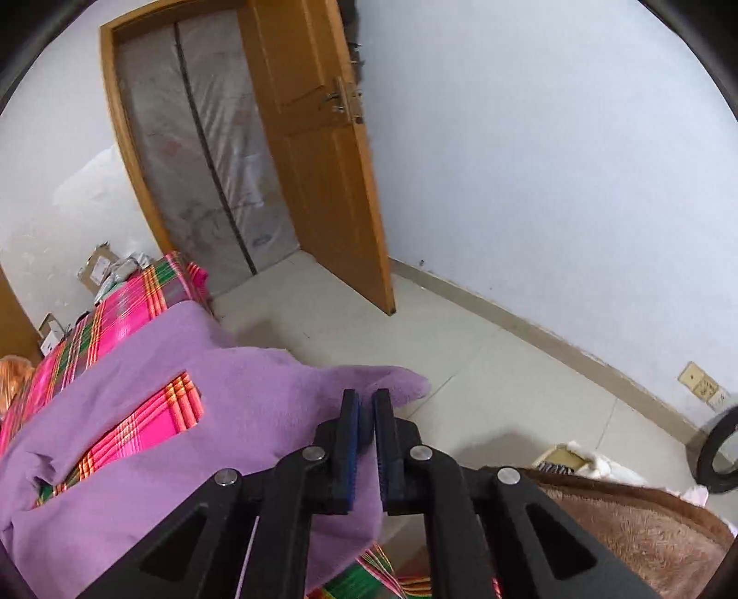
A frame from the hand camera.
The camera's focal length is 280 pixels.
What's the range from the camera to pixel x=404, y=304, in inches? Leave out the unit. Answer: 52.3
Check if pixel x=312, y=211 is closer to camera than pixel x=451, y=373. Answer: nope
the depth at pixel x=577, y=292, in inches? Leave out the unit. Answer: 28.8
Distance of pixel x=349, y=159 from the lens, in inches? Leave out the unit. Answer: 34.6
Pixel x=569, y=127 is how far from the camera, in inches? Leave out the unit. Answer: 18.1
Distance of pixel x=312, y=211 relative to pixel x=349, y=159, in inches? Leave out the unit. Answer: 24.0
Camera-to-pixel x=531, y=163 range, in inches? Leave out the unit. Answer: 25.0
